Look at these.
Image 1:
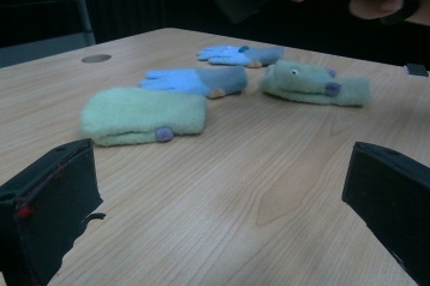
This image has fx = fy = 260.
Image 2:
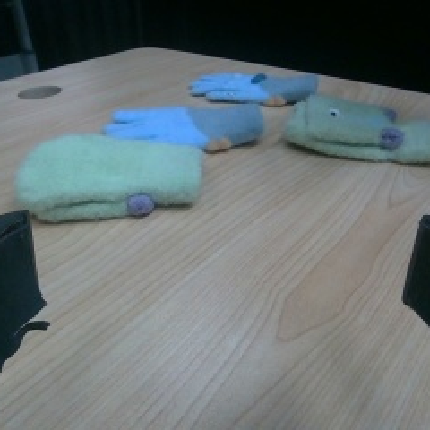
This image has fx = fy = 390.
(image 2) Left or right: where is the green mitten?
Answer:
left
